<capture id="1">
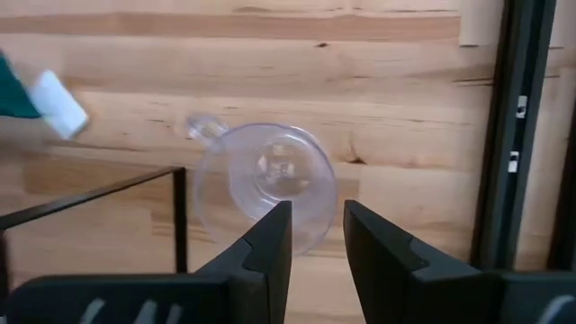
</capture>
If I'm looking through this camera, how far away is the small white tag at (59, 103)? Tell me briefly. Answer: Depth: 0.236 metres.
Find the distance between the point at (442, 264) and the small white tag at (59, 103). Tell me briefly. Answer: Straight line: 0.292 metres.
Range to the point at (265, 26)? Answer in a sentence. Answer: That's 0.216 metres.
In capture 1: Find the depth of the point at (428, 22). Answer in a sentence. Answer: That's 0.205 metres.
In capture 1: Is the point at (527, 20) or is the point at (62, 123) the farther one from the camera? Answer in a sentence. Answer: I think the point at (62, 123).
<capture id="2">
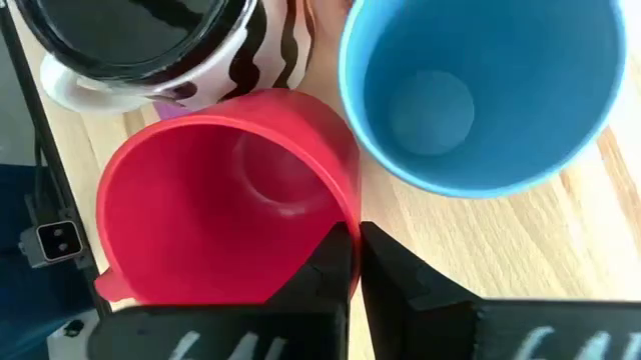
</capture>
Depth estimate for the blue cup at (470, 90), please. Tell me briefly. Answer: About 0.183 metres.
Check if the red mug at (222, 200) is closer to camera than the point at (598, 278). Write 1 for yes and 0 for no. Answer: 1
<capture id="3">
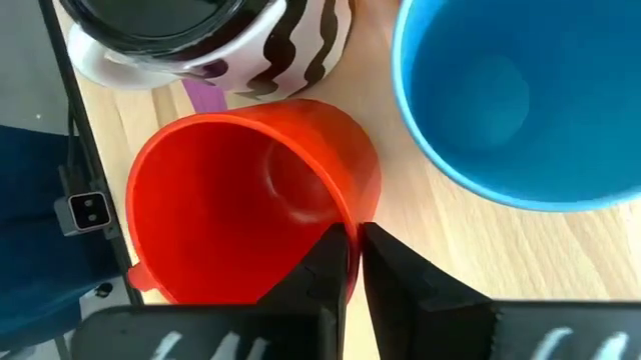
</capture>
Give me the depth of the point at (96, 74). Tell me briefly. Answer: Depth: 0.158 metres.
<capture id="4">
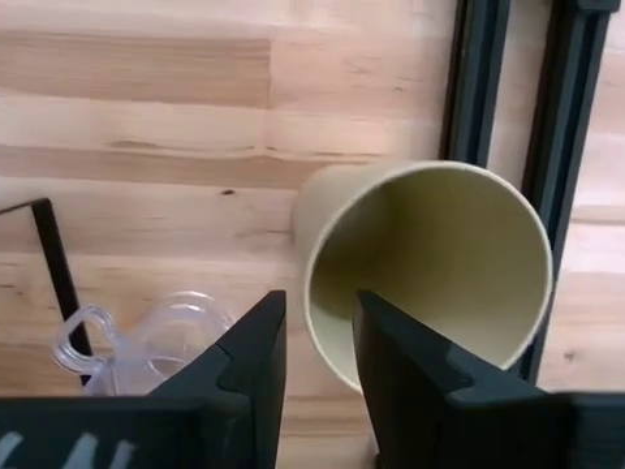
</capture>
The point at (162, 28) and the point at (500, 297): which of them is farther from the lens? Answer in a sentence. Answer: The point at (162, 28) is more distant.
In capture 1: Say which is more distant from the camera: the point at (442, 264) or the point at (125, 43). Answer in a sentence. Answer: That's the point at (125, 43).
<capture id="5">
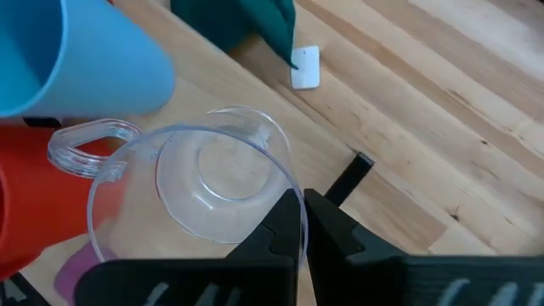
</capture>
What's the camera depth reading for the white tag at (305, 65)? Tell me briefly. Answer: Roughly 0.336 metres.
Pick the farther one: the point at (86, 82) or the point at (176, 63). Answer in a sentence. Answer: I'd go with the point at (176, 63).
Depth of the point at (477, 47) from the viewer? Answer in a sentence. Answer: It's about 0.303 metres away.
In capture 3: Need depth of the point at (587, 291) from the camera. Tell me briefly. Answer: Estimated at 0.170 metres.
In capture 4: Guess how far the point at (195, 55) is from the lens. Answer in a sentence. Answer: The camera is 0.224 metres from the point at (195, 55).
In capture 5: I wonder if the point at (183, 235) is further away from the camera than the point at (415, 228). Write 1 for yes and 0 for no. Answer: 0
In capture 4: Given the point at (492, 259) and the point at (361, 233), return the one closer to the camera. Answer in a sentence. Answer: It looks like the point at (492, 259) is nearer.
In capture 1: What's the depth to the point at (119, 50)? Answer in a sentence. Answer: The point at (119, 50) sits about 0.230 metres away.
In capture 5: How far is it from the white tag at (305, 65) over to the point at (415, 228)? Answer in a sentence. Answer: I get 0.234 metres.
